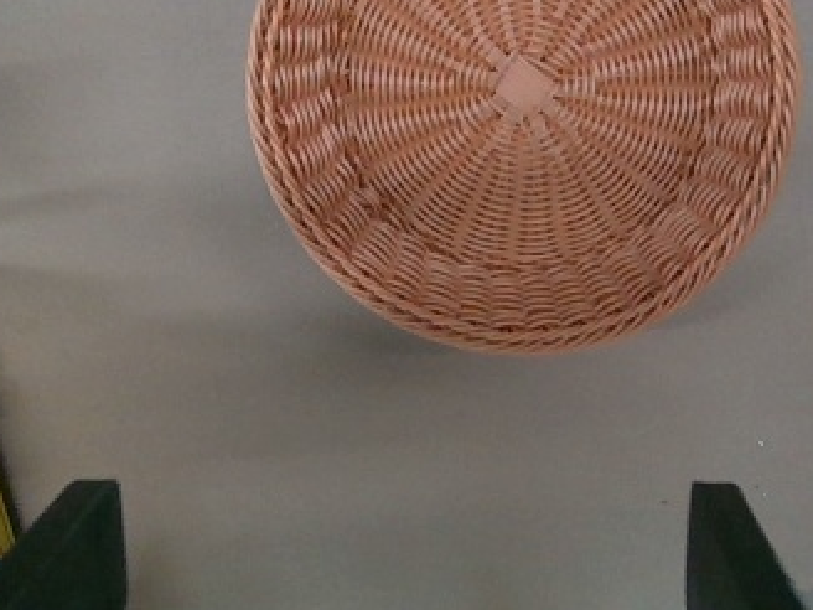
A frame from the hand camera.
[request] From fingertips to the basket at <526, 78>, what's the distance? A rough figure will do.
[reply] Distance is 0.41 metres.
